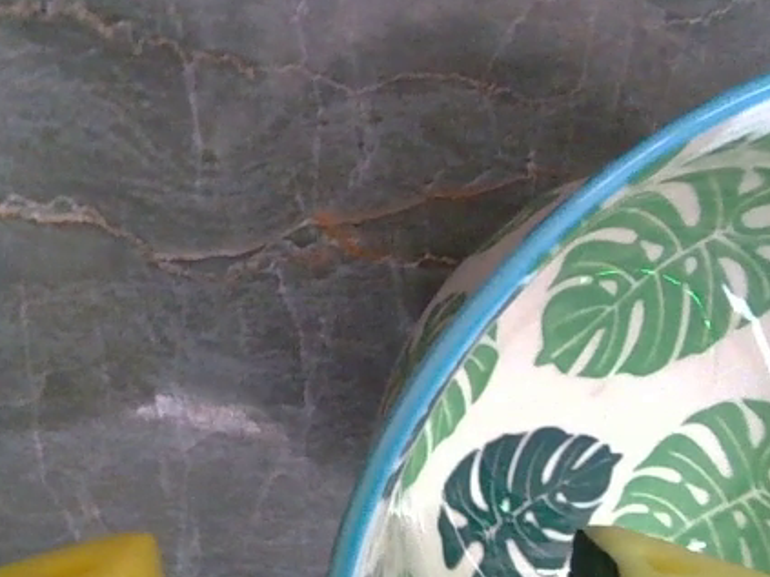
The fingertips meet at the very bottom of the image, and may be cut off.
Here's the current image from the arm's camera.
Input: where's the leaf-print bowl at (692,354) from the tool tip, lateral vertical and depth
Use centimeters. No need to be exact. Reply in plain English.
Output: In the tool frame, the leaf-print bowl at (692,354) is offset from the fingertips by 6 cm to the right, 1 cm up and 4 cm forward.
